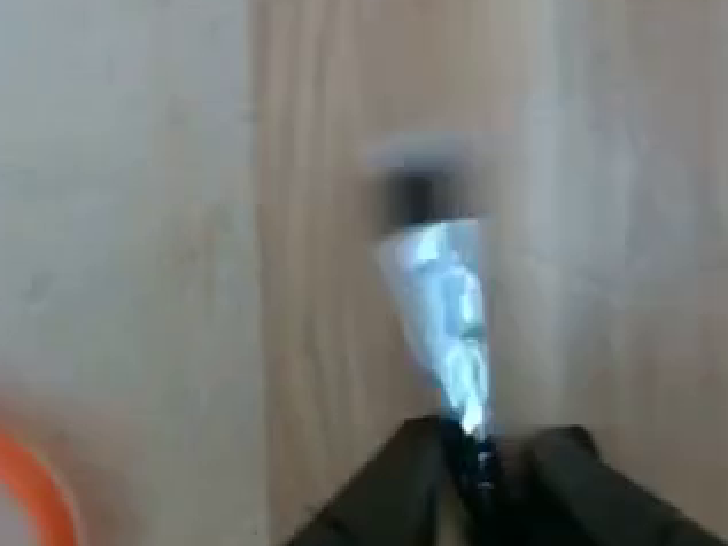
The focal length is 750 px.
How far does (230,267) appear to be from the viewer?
3.60 inches

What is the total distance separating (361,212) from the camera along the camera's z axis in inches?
3.57

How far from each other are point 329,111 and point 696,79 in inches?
1.77

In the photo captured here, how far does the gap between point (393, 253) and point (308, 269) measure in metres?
0.010

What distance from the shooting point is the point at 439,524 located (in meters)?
0.090

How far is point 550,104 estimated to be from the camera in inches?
3.54

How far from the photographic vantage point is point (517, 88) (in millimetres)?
90

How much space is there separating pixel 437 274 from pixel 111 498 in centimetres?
4.9

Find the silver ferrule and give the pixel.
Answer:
[462,407]

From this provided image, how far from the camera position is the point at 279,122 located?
0.299 feet

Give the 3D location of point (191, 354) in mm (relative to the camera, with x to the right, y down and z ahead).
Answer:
(-21, 10, 92)

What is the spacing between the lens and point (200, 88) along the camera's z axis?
0.300 feet

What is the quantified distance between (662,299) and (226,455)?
0.057 m

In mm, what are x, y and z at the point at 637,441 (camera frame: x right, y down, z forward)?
(34, 21, 90)

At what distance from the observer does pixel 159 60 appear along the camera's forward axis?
9.2cm
